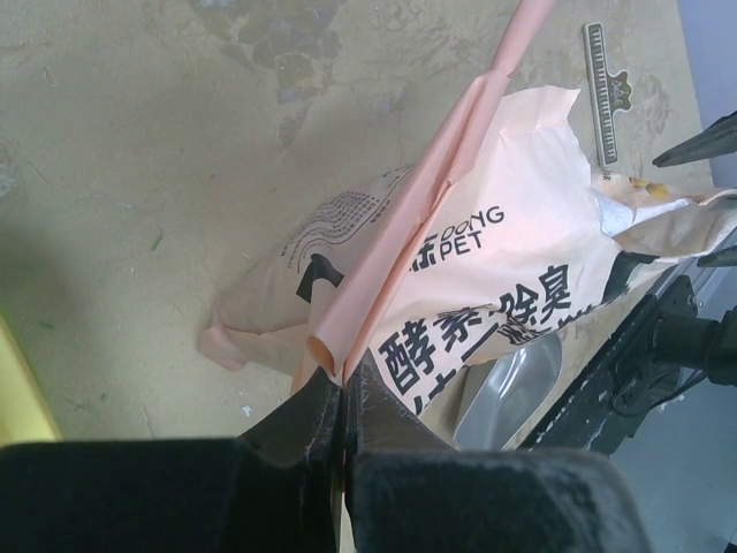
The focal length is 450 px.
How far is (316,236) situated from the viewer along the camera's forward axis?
19.2cm

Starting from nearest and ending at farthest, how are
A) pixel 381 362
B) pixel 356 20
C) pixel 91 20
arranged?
pixel 381 362 < pixel 91 20 < pixel 356 20

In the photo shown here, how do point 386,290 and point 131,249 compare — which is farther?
point 131,249

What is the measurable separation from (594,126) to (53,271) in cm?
51.3

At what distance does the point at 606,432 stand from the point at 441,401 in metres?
0.268

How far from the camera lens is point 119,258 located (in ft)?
0.848

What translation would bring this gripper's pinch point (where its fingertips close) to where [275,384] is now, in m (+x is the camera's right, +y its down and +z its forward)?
(-0.061, 0.048, 0.167)

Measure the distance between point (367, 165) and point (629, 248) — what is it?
200 millimetres

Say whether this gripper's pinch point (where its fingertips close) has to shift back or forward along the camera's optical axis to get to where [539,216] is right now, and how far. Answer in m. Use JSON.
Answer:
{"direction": "forward", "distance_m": 0.031}

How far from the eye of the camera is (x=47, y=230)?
24.0 centimetres

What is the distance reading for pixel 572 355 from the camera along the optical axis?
0.498 metres

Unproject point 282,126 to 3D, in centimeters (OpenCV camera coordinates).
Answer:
(-6.3, -10.5, 30.5)

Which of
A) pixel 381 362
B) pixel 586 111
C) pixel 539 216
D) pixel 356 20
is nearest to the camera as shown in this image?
pixel 381 362

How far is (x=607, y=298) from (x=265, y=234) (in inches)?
8.27

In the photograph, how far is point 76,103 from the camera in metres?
0.243

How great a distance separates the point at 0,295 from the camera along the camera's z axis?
0.758 ft

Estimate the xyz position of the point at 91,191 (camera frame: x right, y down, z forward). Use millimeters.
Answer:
(-159, -50, 249)

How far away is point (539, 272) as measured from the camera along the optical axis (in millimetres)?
186

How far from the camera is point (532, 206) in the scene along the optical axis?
0.178m

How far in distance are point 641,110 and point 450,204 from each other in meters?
0.509

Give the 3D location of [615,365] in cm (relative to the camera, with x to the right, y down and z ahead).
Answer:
(28.7, 10.2, 52.9)

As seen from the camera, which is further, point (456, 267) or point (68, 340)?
point (68, 340)

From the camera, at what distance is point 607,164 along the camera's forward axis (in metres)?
0.502

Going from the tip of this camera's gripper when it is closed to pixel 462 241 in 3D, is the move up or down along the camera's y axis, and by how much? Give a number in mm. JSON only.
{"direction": "up", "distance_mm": 39}

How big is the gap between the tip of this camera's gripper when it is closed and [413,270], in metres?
0.037

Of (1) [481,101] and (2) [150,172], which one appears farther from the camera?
(2) [150,172]

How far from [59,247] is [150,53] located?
0.404 feet
